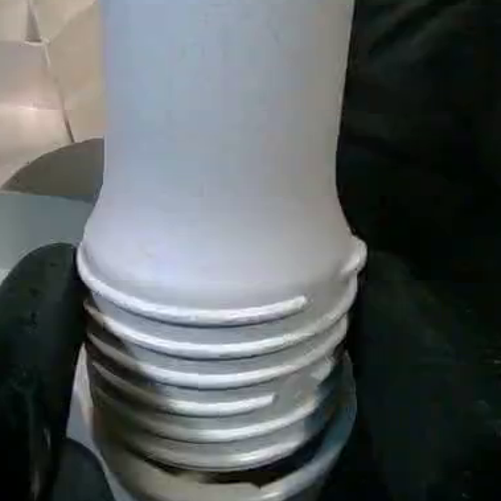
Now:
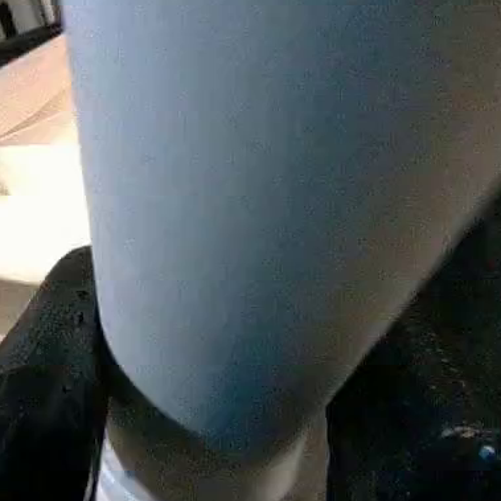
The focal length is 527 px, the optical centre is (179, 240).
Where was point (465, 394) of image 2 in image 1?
on the gripper
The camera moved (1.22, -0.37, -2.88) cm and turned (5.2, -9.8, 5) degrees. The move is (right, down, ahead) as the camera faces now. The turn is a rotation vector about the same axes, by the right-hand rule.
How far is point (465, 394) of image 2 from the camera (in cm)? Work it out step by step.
In image 1: it moves with the camera, so can't triangulate
Depth ~ 6.5 cm
